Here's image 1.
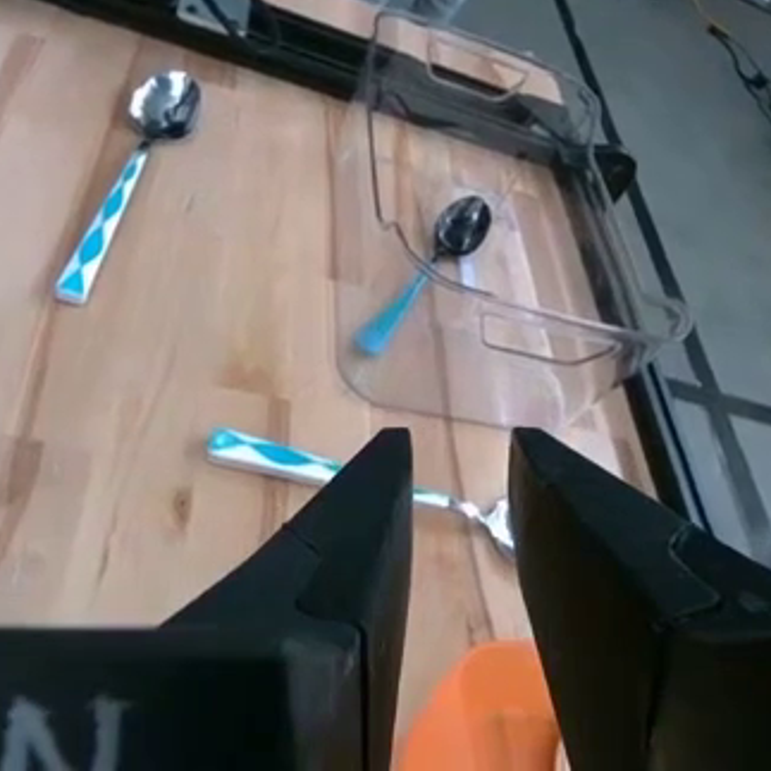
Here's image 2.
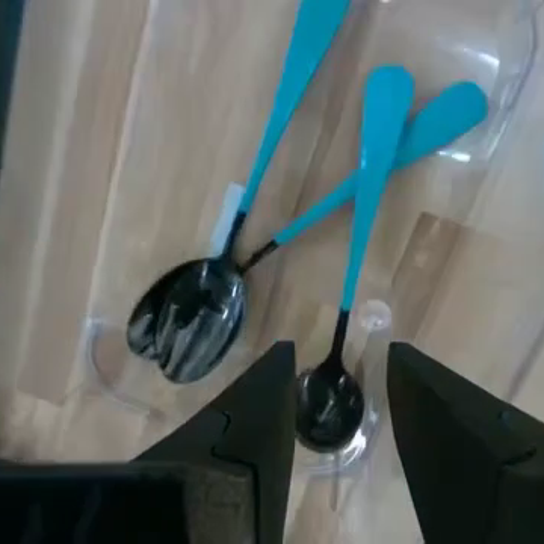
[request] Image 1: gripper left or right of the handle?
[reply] right
